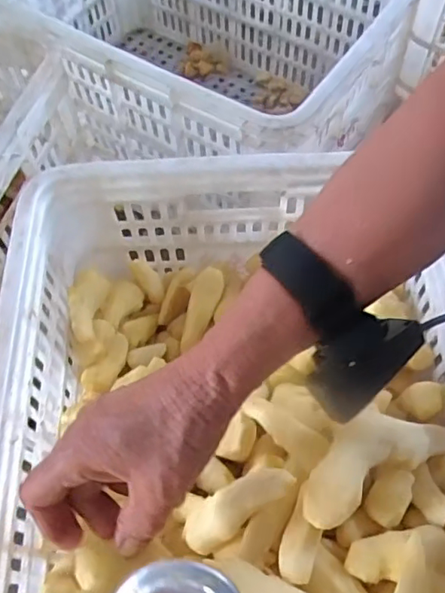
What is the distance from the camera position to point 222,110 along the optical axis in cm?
52.5

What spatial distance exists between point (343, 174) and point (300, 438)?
0.196 m

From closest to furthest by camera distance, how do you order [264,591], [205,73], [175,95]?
[264,591] < [175,95] < [205,73]

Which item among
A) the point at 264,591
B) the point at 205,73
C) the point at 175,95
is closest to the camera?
the point at 264,591

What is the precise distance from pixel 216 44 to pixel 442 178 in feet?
2.532

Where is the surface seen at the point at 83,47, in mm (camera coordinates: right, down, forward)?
(-139, -253, 575)

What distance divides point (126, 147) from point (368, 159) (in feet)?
1.517

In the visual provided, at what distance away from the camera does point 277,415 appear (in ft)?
1.358

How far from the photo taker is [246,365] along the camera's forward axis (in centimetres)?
29.2

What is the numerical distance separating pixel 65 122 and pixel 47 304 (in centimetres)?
23.6

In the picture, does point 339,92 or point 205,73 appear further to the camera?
point 205,73

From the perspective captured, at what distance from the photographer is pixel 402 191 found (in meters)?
0.284

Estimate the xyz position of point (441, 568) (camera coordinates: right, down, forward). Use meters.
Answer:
(0.146, 0.181, 0.355)

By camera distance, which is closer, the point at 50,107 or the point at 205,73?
the point at 50,107

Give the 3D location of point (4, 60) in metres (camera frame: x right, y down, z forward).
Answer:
(-0.232, -0.252, 0.611)

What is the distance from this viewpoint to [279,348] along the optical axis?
0.294m

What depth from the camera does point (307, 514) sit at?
0.346 meters

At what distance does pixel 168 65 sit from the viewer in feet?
3.188

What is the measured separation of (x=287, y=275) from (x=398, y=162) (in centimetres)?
8.3

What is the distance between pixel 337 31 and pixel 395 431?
25.44 inches

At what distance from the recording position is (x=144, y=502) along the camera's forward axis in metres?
0.299

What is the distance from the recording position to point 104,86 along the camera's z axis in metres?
0.627

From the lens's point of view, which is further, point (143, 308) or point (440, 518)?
point (143, 308)
